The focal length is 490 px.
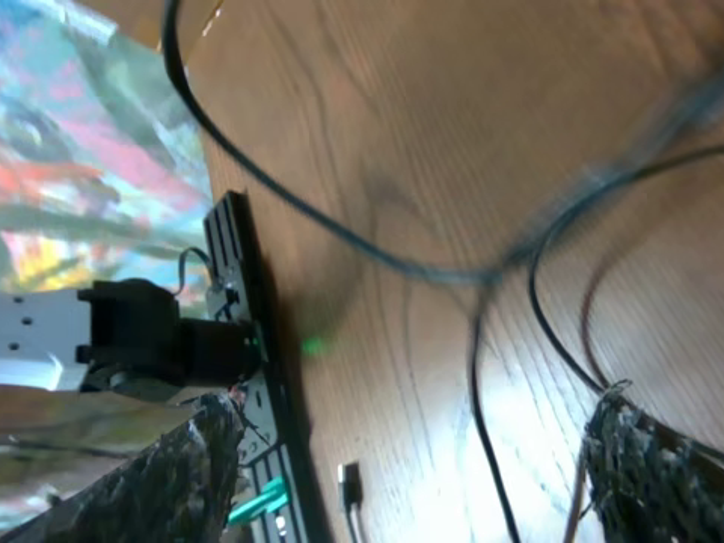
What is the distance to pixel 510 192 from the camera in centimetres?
33.8

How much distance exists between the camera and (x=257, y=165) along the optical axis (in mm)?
594

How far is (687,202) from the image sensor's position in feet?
0.840

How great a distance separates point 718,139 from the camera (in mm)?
251

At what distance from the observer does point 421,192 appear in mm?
398

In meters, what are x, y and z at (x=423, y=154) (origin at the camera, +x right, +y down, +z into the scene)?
(0.052, -0.098, 0.405)

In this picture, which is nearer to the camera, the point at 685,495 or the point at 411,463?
the point at 685,495

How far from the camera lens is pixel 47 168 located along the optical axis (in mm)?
938

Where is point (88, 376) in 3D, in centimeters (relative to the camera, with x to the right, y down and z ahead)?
(-20.1, 7.8, 37.7)

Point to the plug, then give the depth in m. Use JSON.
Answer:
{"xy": [350, 486], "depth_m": 0.393}

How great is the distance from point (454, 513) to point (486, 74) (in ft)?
1.056

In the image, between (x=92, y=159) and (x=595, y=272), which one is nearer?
(x=595, y=272)

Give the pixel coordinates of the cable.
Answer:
(474, 376)

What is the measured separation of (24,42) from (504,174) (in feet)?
2.531

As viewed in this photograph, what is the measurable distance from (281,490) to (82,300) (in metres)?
0.219

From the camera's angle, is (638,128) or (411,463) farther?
(411,463)

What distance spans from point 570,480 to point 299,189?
0.374 m

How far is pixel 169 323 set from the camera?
41.7 centimetres

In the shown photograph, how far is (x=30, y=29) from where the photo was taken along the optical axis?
2.436 ft
